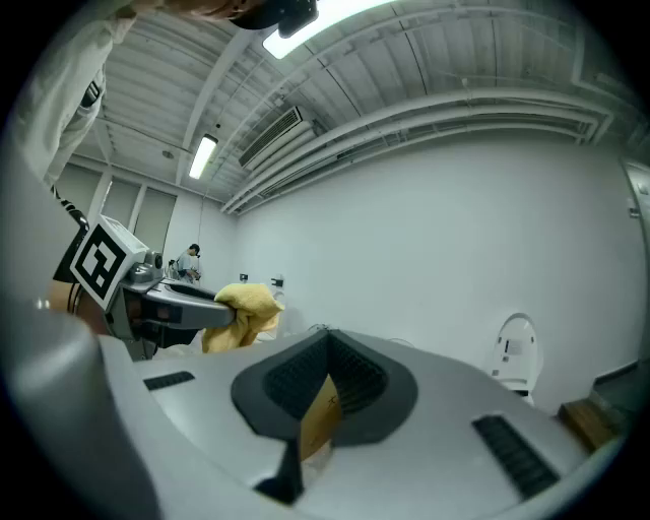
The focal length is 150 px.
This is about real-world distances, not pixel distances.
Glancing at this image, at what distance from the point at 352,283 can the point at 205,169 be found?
2949mm

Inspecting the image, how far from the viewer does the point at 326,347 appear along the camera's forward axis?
98 mm

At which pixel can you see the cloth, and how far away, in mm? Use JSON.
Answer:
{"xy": [244, 309], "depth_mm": 170}

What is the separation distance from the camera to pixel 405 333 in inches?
40.85

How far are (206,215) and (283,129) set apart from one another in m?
2.686

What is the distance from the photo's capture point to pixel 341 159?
161.5 cm

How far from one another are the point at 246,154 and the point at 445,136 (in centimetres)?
227.2

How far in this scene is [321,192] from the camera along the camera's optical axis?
1807 mm

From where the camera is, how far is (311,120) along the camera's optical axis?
127.2cm

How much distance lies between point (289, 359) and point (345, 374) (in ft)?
0.133

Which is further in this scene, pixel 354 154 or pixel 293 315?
pixel 293 315

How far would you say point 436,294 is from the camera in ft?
3.177

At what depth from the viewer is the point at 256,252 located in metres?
2.490

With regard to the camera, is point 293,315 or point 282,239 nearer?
point 293,315

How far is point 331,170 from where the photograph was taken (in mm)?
1645

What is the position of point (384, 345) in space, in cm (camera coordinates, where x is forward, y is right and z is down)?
(8.0, 3.3, 5.3)

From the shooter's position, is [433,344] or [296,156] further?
[296,156]

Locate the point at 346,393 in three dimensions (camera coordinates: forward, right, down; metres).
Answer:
(0.078, 0.012, 0.088)
